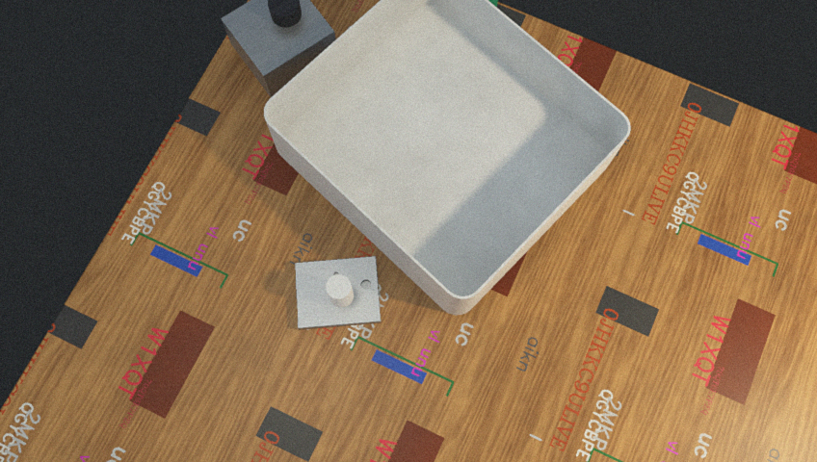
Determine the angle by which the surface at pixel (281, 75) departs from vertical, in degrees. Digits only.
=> 0
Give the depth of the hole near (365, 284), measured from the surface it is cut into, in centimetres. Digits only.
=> 0.6
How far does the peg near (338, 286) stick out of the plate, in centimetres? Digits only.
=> 4.2
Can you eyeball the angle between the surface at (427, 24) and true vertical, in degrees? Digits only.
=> 90
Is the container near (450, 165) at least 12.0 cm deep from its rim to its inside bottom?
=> no
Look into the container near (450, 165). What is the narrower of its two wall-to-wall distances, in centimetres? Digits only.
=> 24.0
